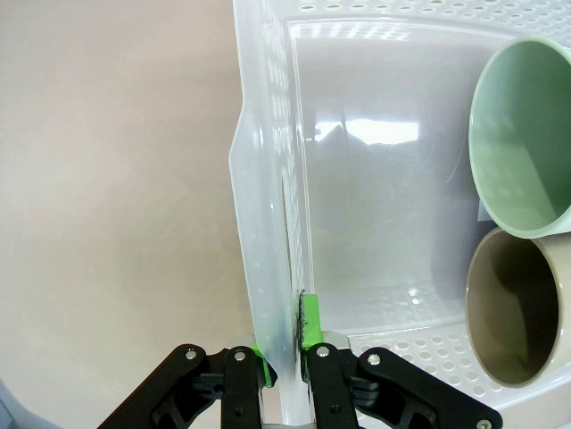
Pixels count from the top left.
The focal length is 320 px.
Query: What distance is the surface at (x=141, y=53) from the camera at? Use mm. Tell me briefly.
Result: It's about 162 millimetres away.
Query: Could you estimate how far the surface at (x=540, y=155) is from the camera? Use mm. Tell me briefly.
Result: Estimated at 141 millimetres.
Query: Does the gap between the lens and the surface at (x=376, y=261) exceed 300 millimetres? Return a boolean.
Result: False
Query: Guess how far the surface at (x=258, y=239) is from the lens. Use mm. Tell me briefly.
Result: Estimated at 97 millimetres.
